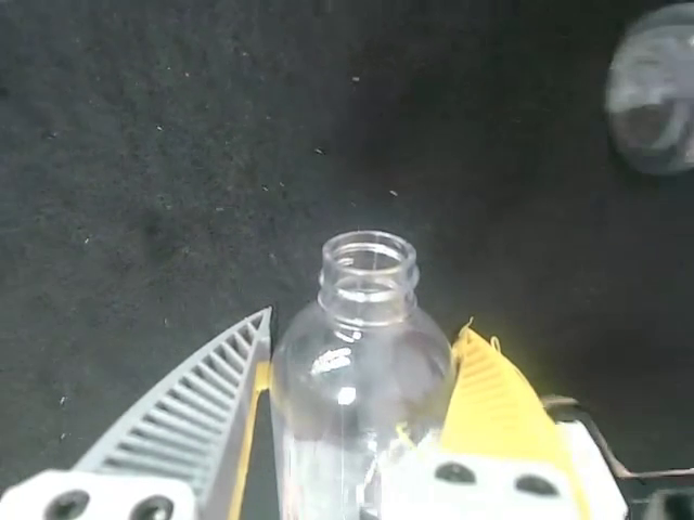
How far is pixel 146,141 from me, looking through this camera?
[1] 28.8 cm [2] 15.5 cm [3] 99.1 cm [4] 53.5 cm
[2]
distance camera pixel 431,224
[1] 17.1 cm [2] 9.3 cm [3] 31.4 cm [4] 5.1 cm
[1]
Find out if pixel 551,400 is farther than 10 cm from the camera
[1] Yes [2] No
[1]
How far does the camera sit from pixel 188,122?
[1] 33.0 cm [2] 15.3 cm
[2]
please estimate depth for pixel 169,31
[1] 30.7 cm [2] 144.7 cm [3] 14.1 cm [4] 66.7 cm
[3]
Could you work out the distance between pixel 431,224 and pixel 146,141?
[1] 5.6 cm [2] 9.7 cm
[2]
